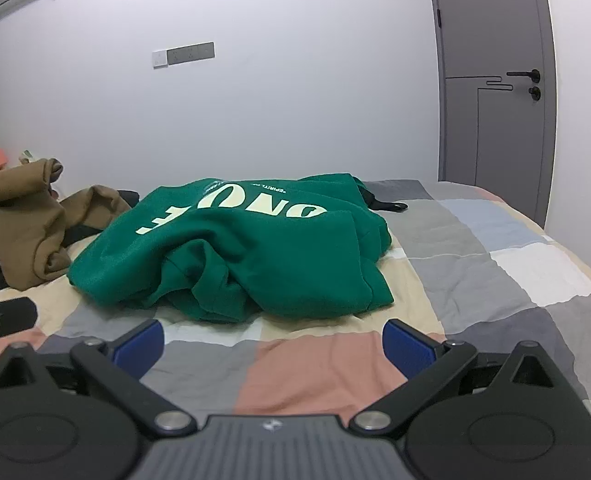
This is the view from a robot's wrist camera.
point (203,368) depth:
35cm
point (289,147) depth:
191cm
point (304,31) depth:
166cm
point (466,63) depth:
143cm
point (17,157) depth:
166cm
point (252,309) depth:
44cm
